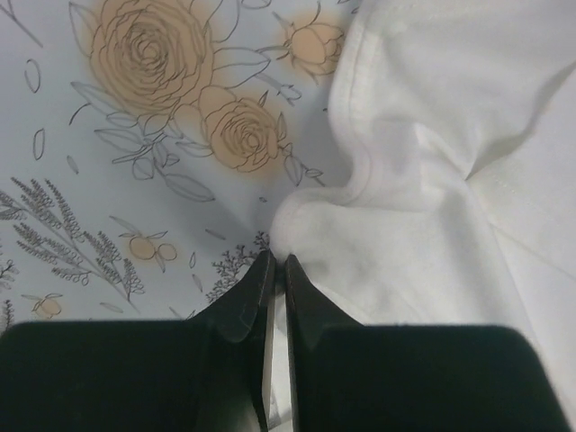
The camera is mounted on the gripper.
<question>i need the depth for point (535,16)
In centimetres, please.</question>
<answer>Around 11.0 cm.</answer>
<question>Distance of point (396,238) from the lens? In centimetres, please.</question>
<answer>Around 14.2 cm.</answer>
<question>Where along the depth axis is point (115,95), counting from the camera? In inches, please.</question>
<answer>Estimated at 4.9 in.</answer>
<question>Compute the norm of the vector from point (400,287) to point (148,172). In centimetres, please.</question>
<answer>Best guess: 11.4 cm.</answer>
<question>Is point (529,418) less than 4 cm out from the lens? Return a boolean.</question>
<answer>true</answer>
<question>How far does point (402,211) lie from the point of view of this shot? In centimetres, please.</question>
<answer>Estimated at 13.7 cm.</answer>
